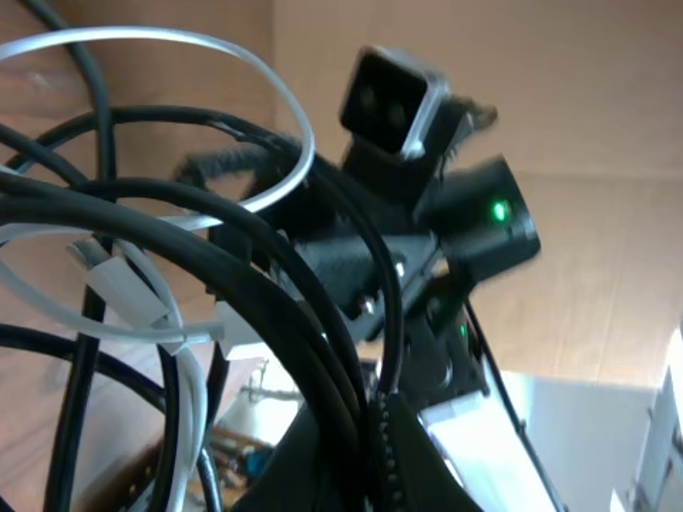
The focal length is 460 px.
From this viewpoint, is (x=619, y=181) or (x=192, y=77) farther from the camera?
(x=619, y=181)

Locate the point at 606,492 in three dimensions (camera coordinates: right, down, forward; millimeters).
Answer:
(2242, 2002, 3784)

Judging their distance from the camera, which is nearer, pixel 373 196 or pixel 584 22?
pixel 373 196

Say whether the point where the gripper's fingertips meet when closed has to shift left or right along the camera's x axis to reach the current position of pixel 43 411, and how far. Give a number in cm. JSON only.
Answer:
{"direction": "left", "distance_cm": 26.5}

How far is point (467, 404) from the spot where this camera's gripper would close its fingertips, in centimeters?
23.3

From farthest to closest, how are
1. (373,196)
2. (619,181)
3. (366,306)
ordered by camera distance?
(619,181) → (373,196) → (366,306)

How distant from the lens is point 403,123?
21.5cm

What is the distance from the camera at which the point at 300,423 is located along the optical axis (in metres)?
0.08

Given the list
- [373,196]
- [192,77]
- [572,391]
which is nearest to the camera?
[373,196]

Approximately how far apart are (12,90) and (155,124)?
179 millimetres

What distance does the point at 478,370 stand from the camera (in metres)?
0.30

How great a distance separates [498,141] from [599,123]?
0.549ft

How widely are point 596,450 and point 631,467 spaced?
1.033 ft

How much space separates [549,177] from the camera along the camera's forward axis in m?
0.81

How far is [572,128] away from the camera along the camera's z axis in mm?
779

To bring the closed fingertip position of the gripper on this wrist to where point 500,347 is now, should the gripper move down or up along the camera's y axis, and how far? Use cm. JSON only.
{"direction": "down", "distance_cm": 15.0}

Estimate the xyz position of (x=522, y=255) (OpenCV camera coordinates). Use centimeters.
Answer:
(11.3, 0.0, 28.4)

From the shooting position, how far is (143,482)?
556 millimetres

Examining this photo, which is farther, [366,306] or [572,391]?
[572,391]

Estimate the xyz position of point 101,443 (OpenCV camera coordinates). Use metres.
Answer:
(-0.251, 0.197, 0.490)

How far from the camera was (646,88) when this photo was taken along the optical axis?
73.7cm

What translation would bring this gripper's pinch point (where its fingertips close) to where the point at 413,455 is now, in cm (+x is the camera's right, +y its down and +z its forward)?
(0.8, -0.5, -2.9)

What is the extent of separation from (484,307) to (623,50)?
0.50 metres

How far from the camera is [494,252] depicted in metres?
0.28

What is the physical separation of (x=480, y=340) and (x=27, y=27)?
42.6 centimetres

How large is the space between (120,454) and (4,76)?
15.51 inches

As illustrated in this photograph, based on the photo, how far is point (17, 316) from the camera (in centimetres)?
37.9
